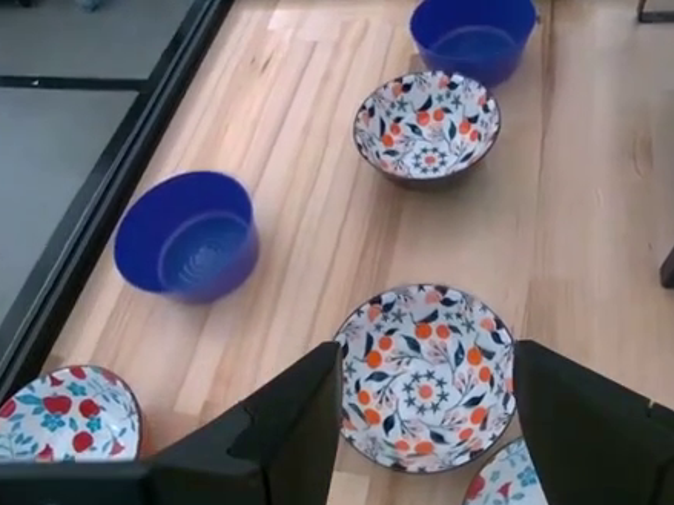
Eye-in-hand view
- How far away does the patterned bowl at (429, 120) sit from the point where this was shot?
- I'd estimate 450 mm.
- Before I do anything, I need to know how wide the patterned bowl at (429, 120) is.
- Just about 107 mm.
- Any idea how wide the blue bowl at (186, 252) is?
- I'd estimate 118 mm.
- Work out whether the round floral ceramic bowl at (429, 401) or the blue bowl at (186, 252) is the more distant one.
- The blue bowl, it's more distant.
